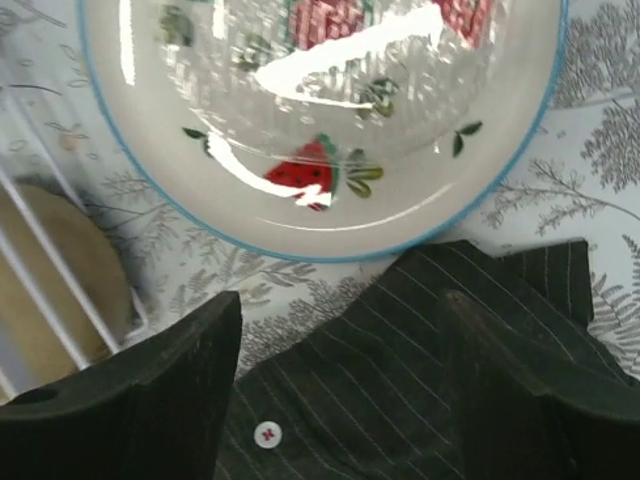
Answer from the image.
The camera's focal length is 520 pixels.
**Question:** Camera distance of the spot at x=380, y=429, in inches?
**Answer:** 9.2 inches

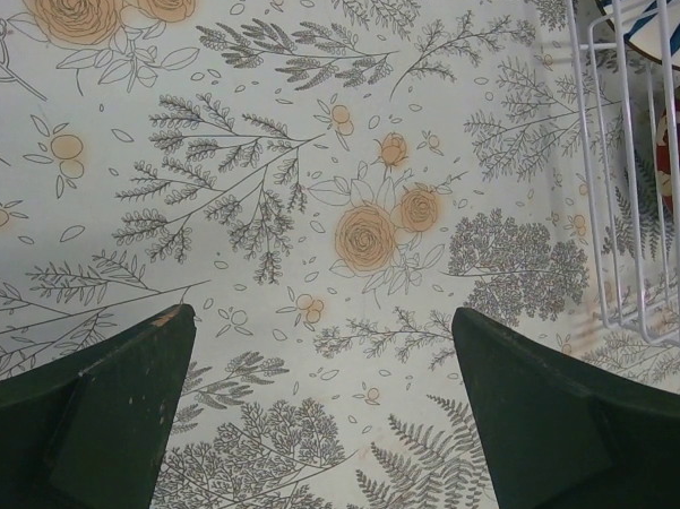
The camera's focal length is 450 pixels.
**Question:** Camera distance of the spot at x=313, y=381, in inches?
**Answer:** 9.8 inches

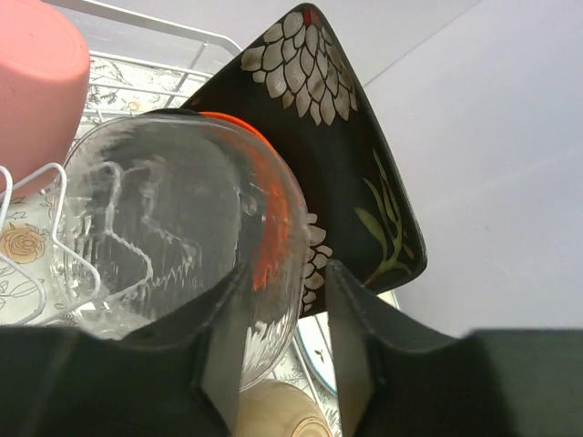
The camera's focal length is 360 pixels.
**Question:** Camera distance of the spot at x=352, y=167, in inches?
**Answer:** 9.3 inches

